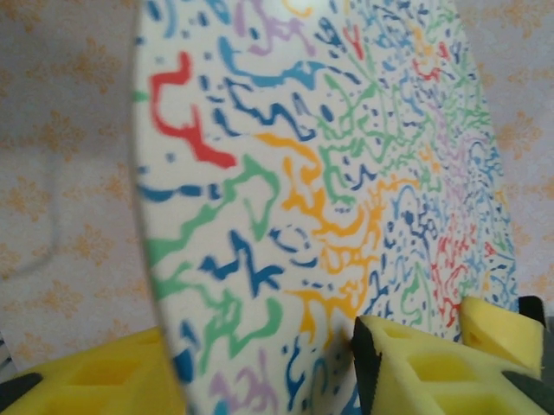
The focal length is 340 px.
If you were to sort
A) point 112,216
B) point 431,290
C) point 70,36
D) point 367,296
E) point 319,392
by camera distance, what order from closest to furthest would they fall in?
point 319,392 < point 367,296 < point 431,290 < point 70,36 < point 112,216

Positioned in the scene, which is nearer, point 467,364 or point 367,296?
point 467,364

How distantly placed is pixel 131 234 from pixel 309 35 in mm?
405

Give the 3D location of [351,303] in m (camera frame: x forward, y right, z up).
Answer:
(0.095, 0.022, -0.027)

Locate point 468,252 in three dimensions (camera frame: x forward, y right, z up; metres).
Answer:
(0.174, 0.101, -0.023)

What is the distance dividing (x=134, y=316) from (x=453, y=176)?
44.9 centimetres

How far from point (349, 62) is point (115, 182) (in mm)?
382

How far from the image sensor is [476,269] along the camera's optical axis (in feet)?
0.590

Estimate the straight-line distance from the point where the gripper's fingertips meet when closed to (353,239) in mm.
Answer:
35

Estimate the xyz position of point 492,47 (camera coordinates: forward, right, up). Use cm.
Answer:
(38.9, 25.3, 18.5)

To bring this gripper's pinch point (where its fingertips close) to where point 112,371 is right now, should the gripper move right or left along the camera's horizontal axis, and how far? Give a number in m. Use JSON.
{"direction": "left", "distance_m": 0.036}

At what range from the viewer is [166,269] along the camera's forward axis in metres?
0.053

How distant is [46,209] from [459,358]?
1.588 ft

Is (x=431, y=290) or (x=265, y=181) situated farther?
(x=431, y=290)

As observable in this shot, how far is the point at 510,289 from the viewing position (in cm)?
21.6

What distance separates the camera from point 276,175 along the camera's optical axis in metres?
0.077

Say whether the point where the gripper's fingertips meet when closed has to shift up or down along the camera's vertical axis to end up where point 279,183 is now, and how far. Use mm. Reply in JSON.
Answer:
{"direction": "up", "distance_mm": 40}

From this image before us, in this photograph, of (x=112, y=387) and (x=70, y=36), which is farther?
(x=70, y=36)

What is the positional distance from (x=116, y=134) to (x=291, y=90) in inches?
14.88

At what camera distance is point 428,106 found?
162 mm

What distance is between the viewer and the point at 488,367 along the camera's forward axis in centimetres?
6.3

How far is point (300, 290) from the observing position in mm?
80

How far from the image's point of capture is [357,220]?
10.2cm

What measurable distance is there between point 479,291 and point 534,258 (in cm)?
38.4

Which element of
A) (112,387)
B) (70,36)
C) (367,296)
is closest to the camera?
(112,387)

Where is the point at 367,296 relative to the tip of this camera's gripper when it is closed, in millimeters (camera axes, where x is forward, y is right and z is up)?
(8, 27, 8)

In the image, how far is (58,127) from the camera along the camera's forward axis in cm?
40.0
